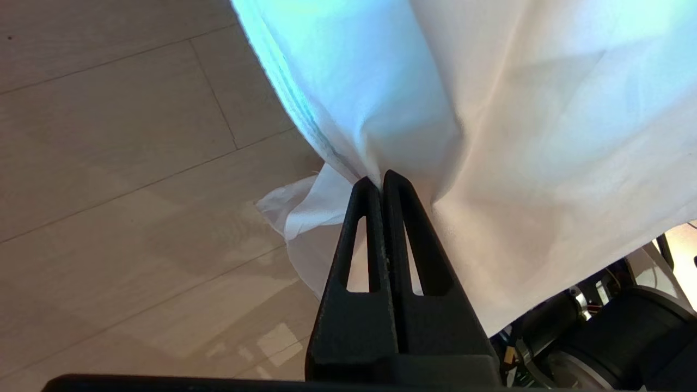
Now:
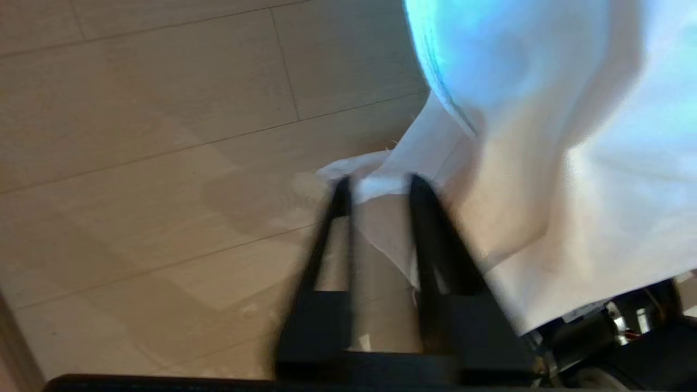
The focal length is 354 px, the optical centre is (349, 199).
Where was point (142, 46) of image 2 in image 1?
[53, 96]
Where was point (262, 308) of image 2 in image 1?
[231, 346]
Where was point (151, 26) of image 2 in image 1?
[59, 74]
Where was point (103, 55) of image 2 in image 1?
[8, 111]
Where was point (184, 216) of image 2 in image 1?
[130, 267]
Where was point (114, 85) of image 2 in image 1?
[26, 141]
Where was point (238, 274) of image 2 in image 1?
[199, 316]
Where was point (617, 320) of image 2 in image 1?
[579, 296]
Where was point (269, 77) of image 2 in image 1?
[198, 109]
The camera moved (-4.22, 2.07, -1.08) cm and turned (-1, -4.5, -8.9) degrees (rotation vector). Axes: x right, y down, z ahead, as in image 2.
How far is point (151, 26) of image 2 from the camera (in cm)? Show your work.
Match in image 1: (59, 74)
Lens distortion: small
Corrected for the turn = (59, 74) rotated by (1, 4.5, 8.9) degrees = (122, 35)
Shift in x = 122 - 151 = -29 px
Pixels from centre = 122 - 349 = -227 px
Depth = (focal length * move right - pixels from centre * move ahead) / shift = (354 * (-4.22) - (-227) * (-1.08)) / (-29) = (-1493.88 - 245.16) / (-29) = -1739.04 / (-29) = 60.0 cm
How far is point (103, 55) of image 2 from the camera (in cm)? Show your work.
Match in image 1: (8, 111)
Lens distortion: small
Corrected for the turn = (8, 111) rotated by (1, 4.5, 8.9) degrees = (73, 64)
Shift in x = 73 - 103 = -30 px
Pixels from centre = 73 - 349 = -276 px
Depth = (focal length * move right - pixels from centre * move ahead) / shift = (354 * (-4.22) - (-276) * (-1.08)) / (-30) = (-1493.88 - 298.08) / (-30) = -1791.96 / (-30) = 59.7 cm
